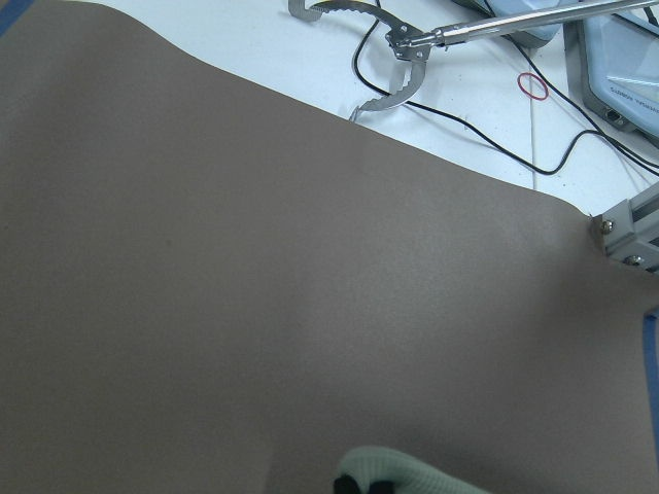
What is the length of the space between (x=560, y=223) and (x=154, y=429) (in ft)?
0.863

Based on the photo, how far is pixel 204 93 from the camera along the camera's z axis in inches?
10.46

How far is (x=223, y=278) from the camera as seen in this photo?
220 mm

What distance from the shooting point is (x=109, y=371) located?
188 millimetres

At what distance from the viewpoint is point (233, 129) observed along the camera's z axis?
261mm

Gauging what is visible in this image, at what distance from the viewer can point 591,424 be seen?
248 millimetres

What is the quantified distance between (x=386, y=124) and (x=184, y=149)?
0.257m

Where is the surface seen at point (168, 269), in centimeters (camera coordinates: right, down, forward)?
(-7.2, 0.9, 21.4)

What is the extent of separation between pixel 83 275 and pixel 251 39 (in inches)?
12.94

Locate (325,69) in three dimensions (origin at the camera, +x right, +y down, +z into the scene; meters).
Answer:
(-0.004, -0.175, 0.466)

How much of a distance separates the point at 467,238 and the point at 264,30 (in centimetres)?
31.1

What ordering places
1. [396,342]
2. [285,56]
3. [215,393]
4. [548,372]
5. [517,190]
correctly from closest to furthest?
1. [215,393]
2. [396,342]
3. [548,372]
4. [517,190]
5. [285,56]

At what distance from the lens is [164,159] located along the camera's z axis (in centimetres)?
23.9

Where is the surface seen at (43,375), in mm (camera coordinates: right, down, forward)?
(-108, 47, 180)

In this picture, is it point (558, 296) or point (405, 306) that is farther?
point (558, 296)

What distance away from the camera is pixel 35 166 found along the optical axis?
0.216m

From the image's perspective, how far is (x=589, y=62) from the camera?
1.933ft

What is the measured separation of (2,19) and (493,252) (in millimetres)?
294

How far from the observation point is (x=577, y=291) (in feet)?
0.942

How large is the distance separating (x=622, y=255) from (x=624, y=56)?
451mm

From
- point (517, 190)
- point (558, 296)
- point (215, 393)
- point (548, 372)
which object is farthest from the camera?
point (517, 190)

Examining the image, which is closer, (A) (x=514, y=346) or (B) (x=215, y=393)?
(B) (x=215, y=393)

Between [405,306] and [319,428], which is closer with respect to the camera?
[319,428]
